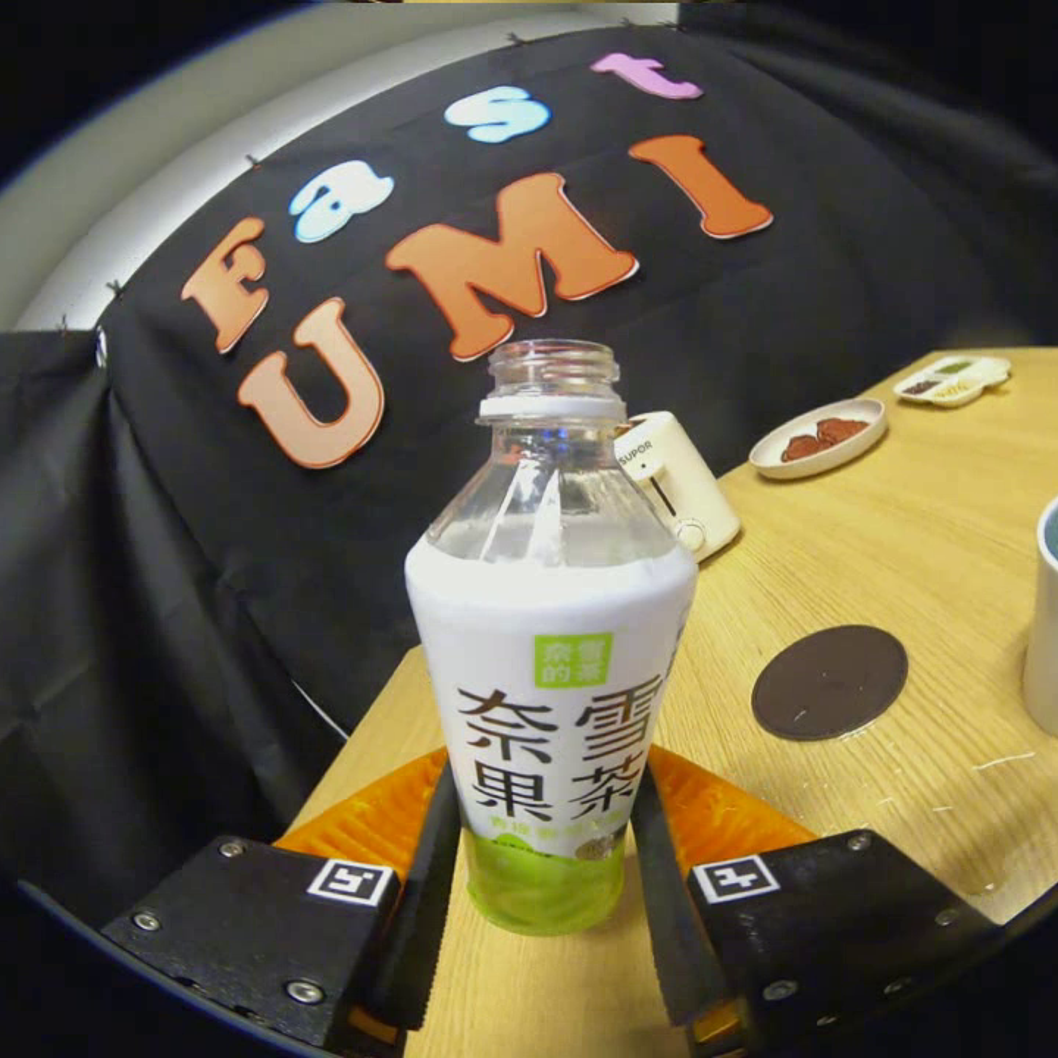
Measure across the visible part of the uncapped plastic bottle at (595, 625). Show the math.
True span ≈ 5.1 cm
Endpoints: (426, 660), (690, 606)
Span in pixels = √((690 - 426)² + (660 - 606)²) = 269 px
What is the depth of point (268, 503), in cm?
78.2
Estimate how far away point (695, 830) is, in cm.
8.8
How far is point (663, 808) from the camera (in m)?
0.10
